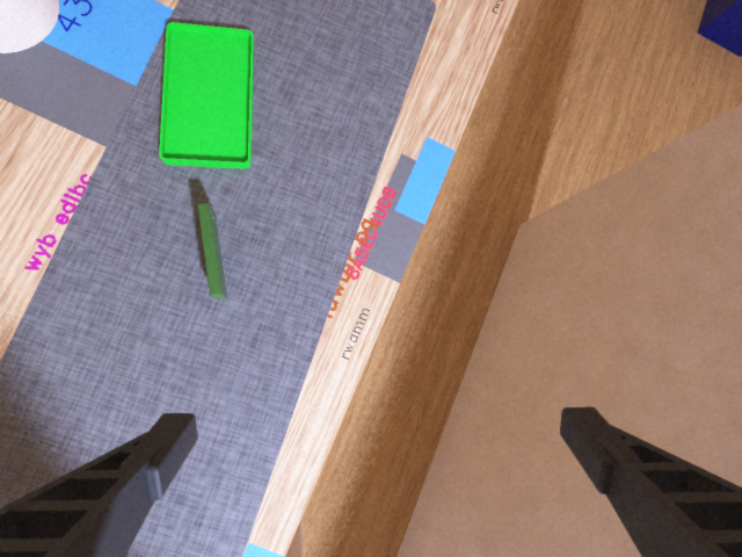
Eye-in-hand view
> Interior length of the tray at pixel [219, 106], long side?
around 12.5 centimetres
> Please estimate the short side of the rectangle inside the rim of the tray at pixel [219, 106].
around 7.1 centimetres
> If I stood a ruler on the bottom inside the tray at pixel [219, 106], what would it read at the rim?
around 0.8 centimetres
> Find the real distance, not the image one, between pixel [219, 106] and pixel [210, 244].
around 13.7 centimetres
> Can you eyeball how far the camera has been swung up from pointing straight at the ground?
around 13 degrees
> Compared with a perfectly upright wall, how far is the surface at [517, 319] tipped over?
around 0 degrees
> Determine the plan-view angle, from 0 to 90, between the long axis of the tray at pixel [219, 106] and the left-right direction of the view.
around 89 degrees
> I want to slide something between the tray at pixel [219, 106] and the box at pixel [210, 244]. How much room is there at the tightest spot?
around 4.3 centimetres
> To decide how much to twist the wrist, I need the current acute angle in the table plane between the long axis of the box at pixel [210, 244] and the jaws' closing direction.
around 80 degrees
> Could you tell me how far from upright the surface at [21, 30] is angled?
around 0 degrees
